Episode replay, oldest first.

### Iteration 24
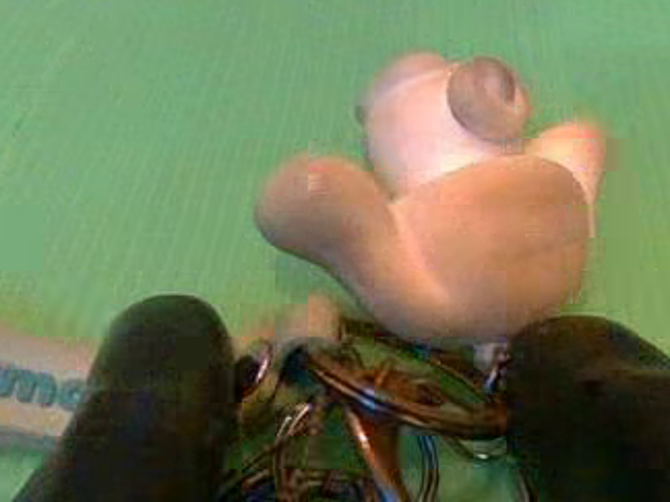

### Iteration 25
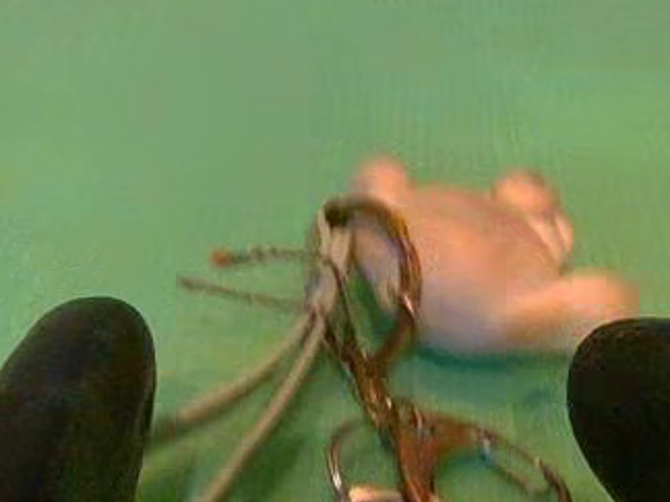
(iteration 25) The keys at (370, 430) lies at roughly 5 inches from the camera.

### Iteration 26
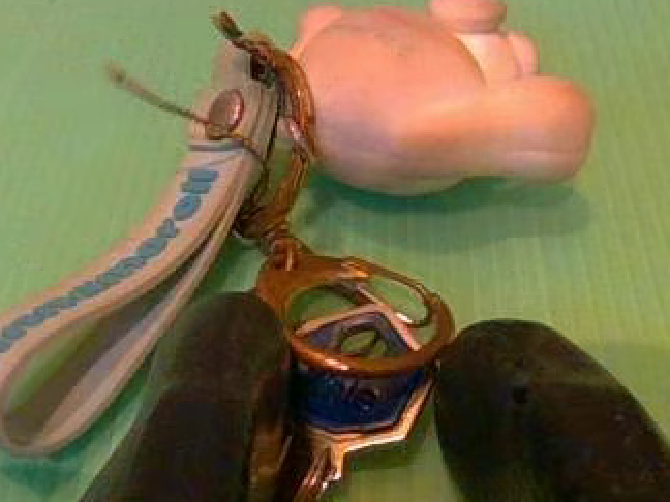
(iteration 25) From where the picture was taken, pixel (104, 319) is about 4 inches away.
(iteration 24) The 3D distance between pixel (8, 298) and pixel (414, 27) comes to 4 inches.
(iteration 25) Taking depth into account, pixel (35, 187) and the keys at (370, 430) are 3 inches apart.
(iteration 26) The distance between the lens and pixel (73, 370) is 4 inches.
